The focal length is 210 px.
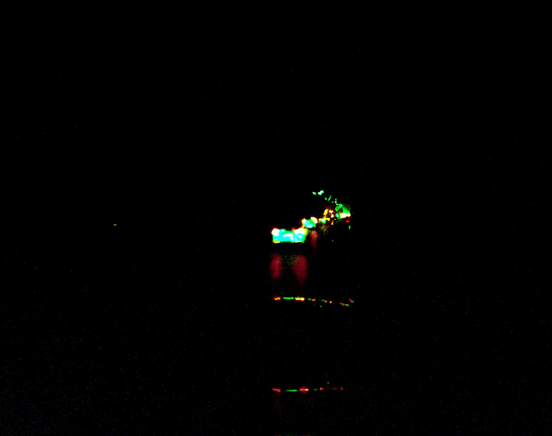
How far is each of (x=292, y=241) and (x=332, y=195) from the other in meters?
52.2

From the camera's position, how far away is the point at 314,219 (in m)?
25.2

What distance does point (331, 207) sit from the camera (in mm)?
59537

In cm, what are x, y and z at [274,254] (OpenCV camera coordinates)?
(-25, 168, 944)

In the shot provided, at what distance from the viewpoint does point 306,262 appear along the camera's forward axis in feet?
23.1

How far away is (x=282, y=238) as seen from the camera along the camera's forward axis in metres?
9.88

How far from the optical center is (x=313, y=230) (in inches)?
978

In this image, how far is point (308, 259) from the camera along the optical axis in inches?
302

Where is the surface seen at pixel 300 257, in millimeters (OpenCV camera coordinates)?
(796, 1551, 8055)

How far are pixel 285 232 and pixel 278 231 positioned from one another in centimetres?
34

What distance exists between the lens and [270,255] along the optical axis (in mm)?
8377

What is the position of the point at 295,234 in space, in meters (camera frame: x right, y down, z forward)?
(0.76, 0.81, 9.84)

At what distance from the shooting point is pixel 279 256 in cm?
819

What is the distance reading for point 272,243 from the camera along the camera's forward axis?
9895mm
